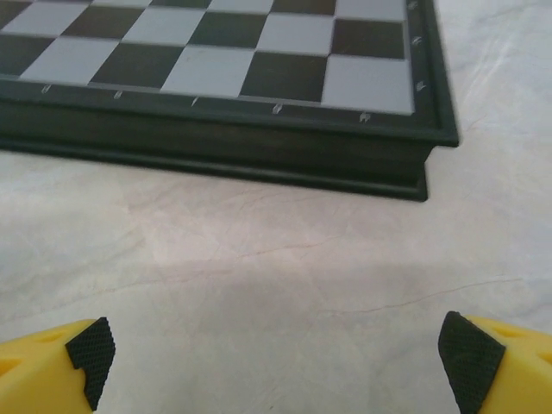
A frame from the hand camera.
Say the depth of pixel (15, 297). Use millimetres. No need to be exact.
151
Say the depth of pixel (97, 286). Use millimetres. No need to be exact.
153
Say the depth of pixel (266, 378). Use millimetres. No need to be exact.
129
Say the depth of pixel (496, 270). Use millimetres. No need to be exact.
151
